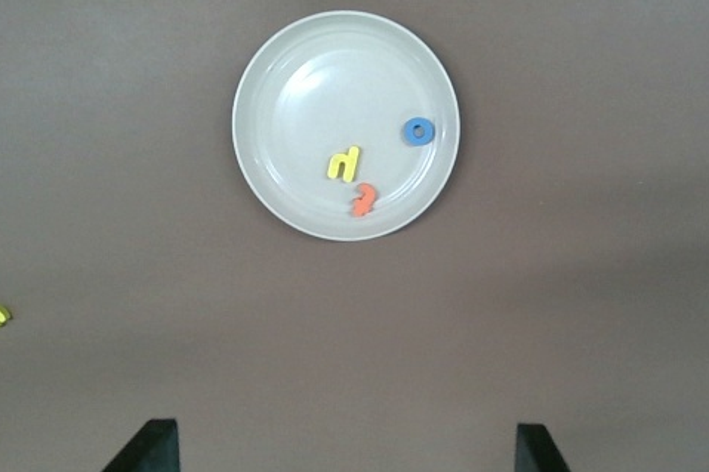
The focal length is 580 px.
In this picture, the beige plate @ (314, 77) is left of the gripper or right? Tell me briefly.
left
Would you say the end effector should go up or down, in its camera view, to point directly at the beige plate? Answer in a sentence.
That's a move up.
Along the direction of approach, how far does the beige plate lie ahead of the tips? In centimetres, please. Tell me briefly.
36.3 cm forward.
